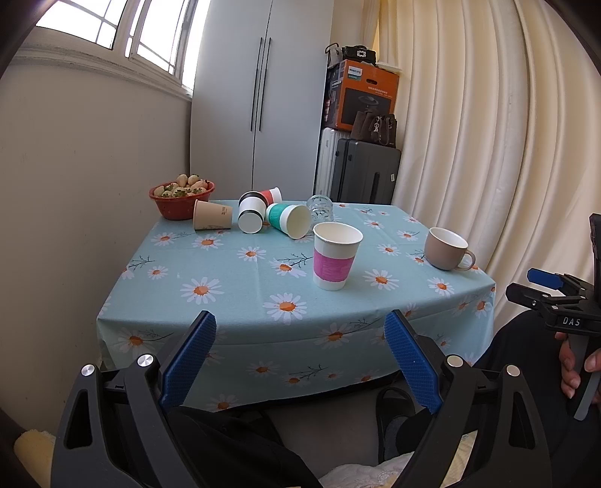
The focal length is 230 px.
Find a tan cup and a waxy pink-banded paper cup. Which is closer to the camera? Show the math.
Tan cup: pixel (445, 248), depth: about 41.2 cm
Waxy pink-banded paper cup: pixel (343, 244), depth: about 30.8 cm
Compare the depths: 30.8 < 41.2
Answer: waxy pink-banded paper cup
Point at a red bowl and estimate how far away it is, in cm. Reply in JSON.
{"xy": [174, 209], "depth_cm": 49.3}
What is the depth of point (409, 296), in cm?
35.9
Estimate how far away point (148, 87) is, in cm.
66.6
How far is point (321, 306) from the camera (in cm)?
32.5
